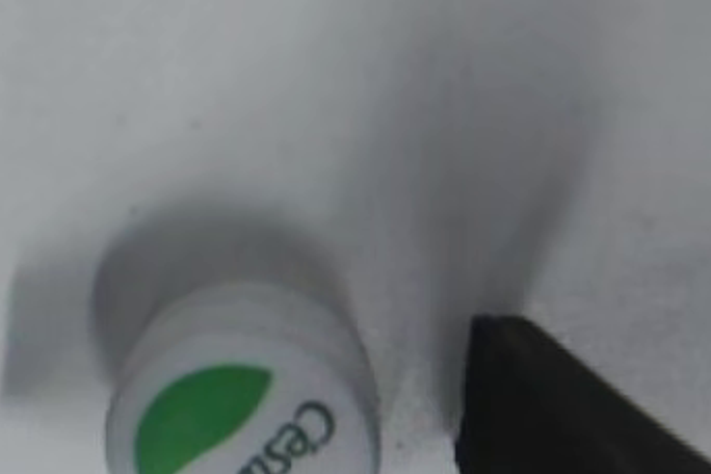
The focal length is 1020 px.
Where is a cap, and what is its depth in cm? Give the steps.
Pixel: (242, 456)
Edges: (107, 424), (377, 424)
Span in the image = 377 - 107 = 270 px
Real span: about 2.9 cm
Depth = focal length * real span / span in the image = 1020 * 2.9 / 270 = 11.0 cm
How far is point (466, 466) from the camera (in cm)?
12.0
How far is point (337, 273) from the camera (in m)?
0.11
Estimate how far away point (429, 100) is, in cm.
10.5
